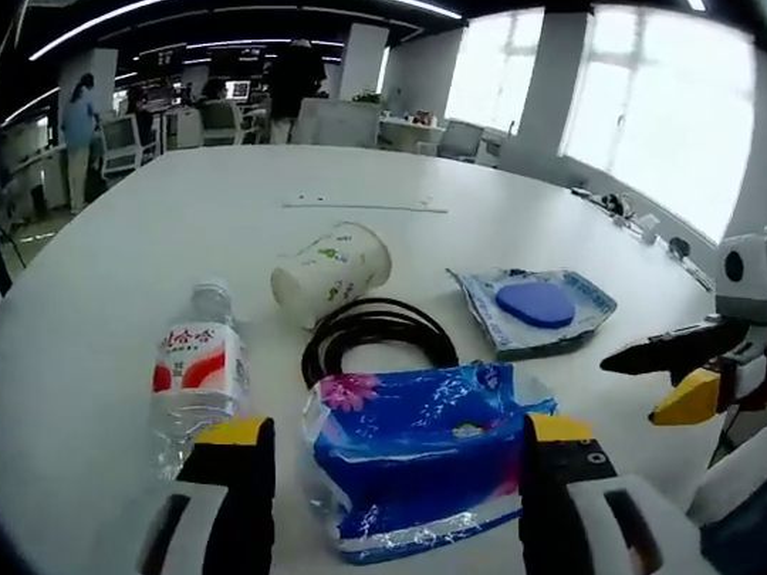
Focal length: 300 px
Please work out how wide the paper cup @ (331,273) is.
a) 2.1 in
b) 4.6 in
a
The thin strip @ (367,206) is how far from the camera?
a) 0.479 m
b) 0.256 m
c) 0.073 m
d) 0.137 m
a
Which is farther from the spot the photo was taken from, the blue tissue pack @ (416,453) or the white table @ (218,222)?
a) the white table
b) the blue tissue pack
a
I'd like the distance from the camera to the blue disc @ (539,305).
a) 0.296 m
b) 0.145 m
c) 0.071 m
a
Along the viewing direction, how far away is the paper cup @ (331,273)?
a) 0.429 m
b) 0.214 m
b
